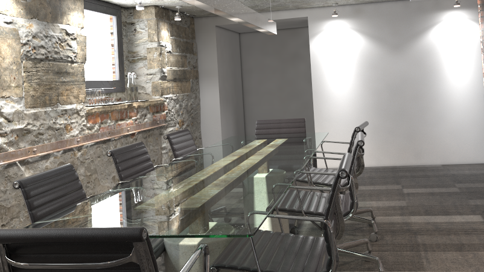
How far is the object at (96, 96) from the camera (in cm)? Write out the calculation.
Endpoints: (86, 97), (108, 97)
Actual span ~ 19.3 cm
Span in pixels = 108 - 86 = 22 px
Focal length ~ 540 px
Distance from the camera = focal length * actual span / span in pixels = 540 * 19.3 / 22 = 473.7 cm
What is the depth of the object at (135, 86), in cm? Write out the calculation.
Endpoints: (134, 72), (135, 101)
Actual span ~ 29.7 cm
Span in pixels = sqrt((135 - 134)**2 + (101 - 72)**2) = 29 px
Distance from the camera = focal length * actual span / span in pixels = 540 * 29.7 / 29 = 553.0 cm
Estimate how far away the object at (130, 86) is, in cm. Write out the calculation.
Endpoints: (130, 72), (131, 100)
Actual span ~ 29.3 cm
Span in pixels = sqrt((131 - 130)**2 + (100 - 72)**2) = 28 px
Distance from the camera = focal length * actual span / span in pixels = 540 * 29.3 / 28 = 565.1 cm
